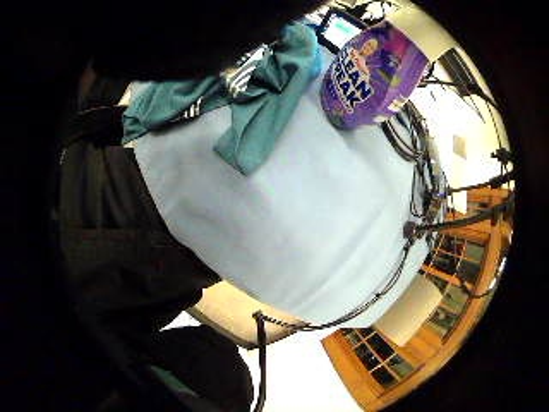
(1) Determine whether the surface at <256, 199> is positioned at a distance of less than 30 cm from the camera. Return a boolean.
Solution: true
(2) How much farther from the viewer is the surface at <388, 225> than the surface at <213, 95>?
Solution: The gap is 4.3 cm.
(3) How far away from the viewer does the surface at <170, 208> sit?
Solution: Roughly 12.5 cm from the viewpoint.
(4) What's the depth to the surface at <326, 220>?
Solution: That's 14.9 cm.
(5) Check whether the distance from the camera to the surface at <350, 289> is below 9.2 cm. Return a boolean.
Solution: false
